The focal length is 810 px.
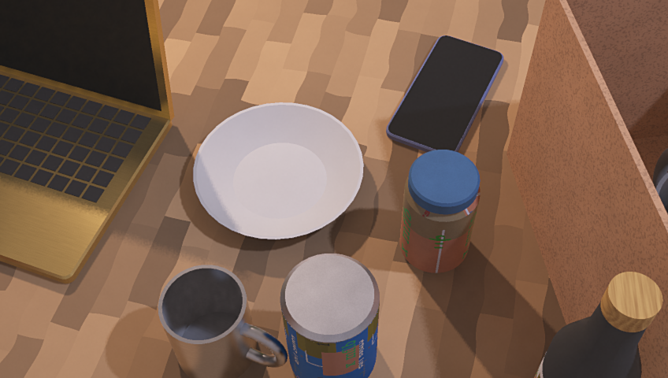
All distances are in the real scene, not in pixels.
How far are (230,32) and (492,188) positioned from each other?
0.349 metres

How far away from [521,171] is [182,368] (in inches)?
14.10

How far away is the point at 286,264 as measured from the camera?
0.736 m

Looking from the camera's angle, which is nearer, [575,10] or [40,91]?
[575,10]

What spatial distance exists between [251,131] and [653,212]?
42.3cm

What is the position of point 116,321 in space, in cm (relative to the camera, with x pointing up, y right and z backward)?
(-11.6, -19.1, -70.6)

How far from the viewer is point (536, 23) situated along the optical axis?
2.989ft

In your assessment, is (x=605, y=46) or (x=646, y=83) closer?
(x=605, y=46)

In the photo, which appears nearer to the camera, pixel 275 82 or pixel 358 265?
pixel 358 265

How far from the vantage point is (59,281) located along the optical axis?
0.728m

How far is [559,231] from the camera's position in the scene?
681 mm

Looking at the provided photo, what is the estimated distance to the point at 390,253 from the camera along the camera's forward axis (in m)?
0.740

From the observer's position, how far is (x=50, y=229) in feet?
2.457

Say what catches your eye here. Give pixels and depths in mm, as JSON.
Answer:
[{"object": "phone", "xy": [445, 95], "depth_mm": 840}, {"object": "can", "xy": [331, 317], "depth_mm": 583}]

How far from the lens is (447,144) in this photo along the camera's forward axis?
0.802 meters

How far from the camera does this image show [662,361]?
1.709 feet

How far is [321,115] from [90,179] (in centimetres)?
23.4

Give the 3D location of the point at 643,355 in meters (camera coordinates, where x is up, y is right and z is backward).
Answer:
(-0.114, 0.211, -0.550)
